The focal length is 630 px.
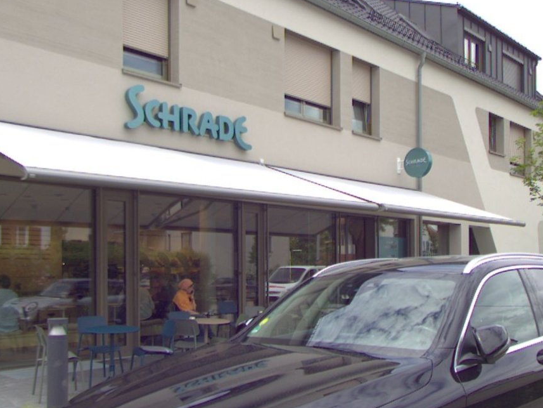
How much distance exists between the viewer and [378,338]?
4.60 m

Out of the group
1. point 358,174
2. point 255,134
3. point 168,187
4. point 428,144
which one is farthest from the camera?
point 428,144

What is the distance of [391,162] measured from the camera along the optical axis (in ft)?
51.7

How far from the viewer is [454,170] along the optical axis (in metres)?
18.2

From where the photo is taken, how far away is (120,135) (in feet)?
32.9

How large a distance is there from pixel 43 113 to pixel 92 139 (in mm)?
977

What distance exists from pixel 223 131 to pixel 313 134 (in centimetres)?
274

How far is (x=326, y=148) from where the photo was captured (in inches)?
548

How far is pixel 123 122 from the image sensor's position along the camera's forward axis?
10.1 meters

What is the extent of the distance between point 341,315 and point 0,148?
3971mm

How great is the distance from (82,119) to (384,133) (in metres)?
8.28

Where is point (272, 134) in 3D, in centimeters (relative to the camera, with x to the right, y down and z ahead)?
(1, -130, 1266)

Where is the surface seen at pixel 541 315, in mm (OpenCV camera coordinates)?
(1580, 630, 3679)

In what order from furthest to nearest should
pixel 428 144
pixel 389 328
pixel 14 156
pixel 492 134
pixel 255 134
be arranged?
pixel 492 134
pixel 428 144
pixel 255 134
pixel 14 156
pixel 389 328

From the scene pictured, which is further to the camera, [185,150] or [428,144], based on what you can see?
[428,144]

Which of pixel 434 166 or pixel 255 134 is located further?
pixel 434 166

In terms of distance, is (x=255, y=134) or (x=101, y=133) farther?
(x=255, y=134)

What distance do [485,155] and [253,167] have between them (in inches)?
448

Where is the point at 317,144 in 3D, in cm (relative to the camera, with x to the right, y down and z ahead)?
(98, -122, 1371)

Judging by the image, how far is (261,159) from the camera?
12302mm

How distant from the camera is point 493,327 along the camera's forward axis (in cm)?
408

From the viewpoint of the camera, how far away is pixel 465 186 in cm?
1864

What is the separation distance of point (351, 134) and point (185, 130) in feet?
16.4
